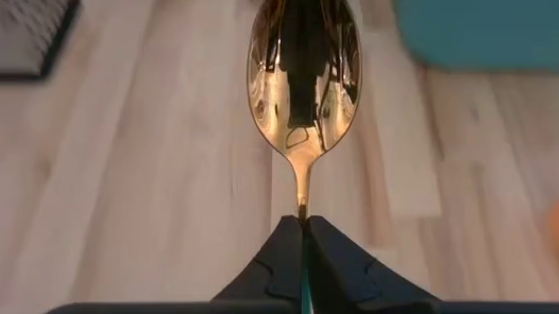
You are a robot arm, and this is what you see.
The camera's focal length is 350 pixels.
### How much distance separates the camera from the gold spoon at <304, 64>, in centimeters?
10.9

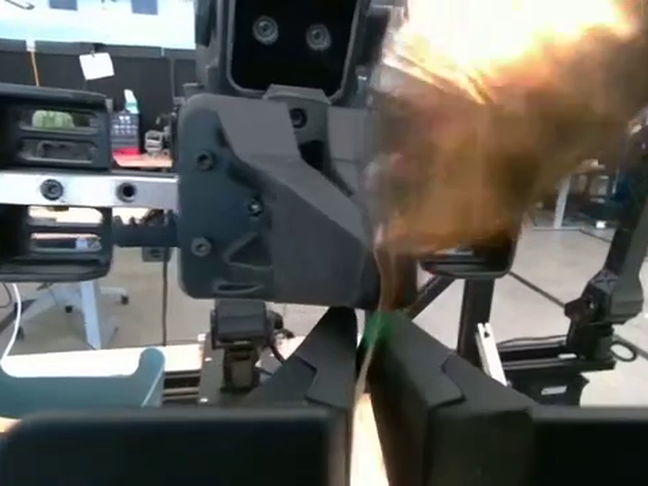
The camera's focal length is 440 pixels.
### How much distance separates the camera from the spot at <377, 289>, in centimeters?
8.0

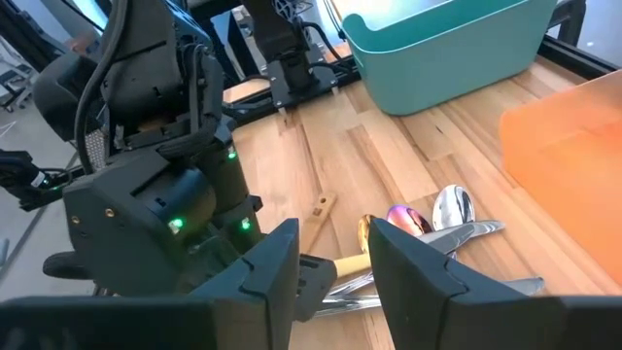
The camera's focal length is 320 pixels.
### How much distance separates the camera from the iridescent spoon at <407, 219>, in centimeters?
33.9

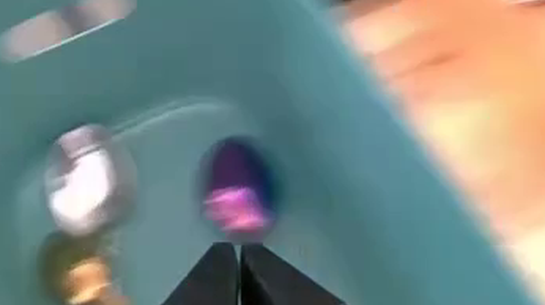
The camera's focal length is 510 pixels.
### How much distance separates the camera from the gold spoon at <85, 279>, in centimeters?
25.9

